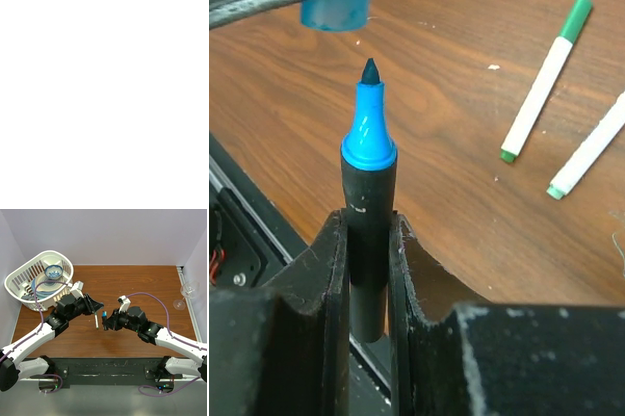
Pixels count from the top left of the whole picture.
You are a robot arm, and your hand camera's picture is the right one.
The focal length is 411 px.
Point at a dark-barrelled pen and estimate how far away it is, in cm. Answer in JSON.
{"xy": [368, 199], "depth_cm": 11.7}
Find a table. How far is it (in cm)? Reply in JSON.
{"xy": [481, 114], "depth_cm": 31.8}
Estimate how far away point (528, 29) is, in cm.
30.6
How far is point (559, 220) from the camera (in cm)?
27.1
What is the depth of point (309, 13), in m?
0.097
